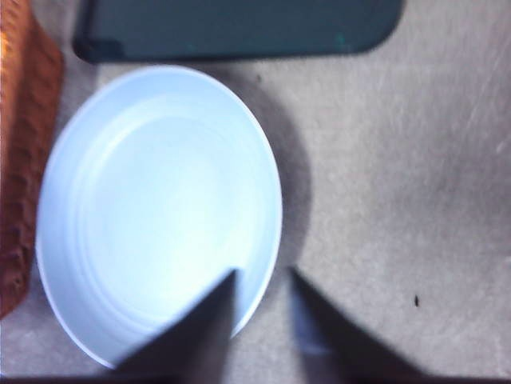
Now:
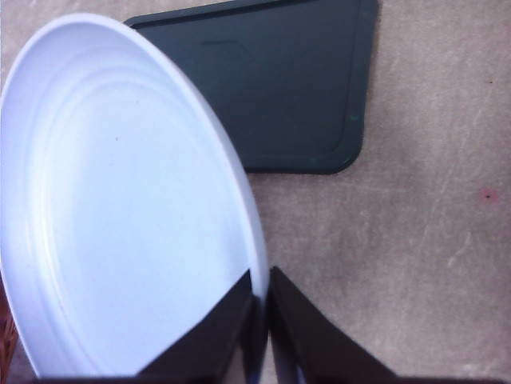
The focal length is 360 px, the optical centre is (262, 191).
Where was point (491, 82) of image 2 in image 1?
out of view
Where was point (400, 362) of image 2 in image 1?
[434, 256]
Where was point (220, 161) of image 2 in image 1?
moved
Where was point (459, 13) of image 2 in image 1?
out of view
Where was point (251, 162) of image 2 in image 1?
[266, 46]
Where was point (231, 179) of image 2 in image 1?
moved
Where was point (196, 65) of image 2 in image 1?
out of view
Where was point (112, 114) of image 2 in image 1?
out of view
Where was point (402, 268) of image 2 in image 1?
[441, 157]
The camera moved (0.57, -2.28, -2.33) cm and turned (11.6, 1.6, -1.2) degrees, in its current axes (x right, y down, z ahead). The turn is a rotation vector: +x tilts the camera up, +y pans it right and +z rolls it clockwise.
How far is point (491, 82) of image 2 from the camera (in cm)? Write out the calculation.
Match in image 1: out of view, so can't triangulate
Estimated depth: about 23.2 cm
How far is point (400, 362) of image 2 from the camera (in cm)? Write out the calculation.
Match in image 1: (434, 256)
Lens distortion: small
With the camera's turn undone = (434, 256) rotated by (-11.6, -1.6, 1.2) degrees = (430, 338)
Shift in x = 430 - 400 = 30 px
Pixels from centre = 430 - 262 = 168 px
Depth = (focal length * move right - pixels from centre * move ahead) / shift = (360 * 0.57 - 168 * (-2.33)) / 30 = (205.2 - (-391.44)) / 30 = 596.64 / 30 = 19.9 cm
